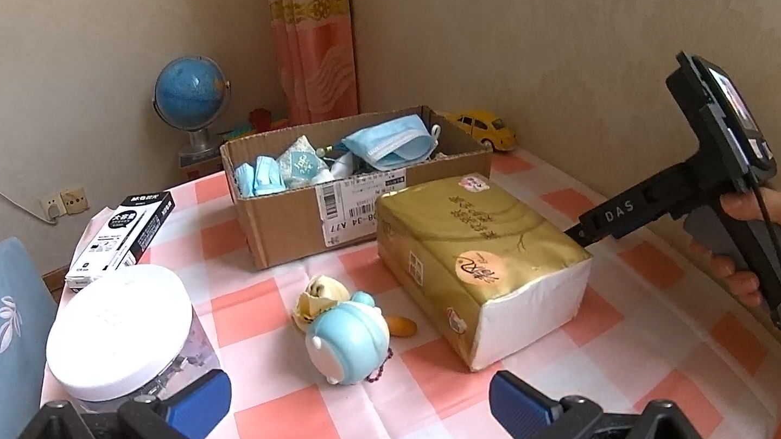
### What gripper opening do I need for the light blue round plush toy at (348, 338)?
Best guess: 4.8 cm.

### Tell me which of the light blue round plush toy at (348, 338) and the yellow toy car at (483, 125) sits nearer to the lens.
the light blue round plush toy

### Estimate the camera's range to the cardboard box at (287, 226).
The depth is 31.0 cm.

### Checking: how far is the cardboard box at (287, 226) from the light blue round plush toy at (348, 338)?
About 12.9 cm apart.

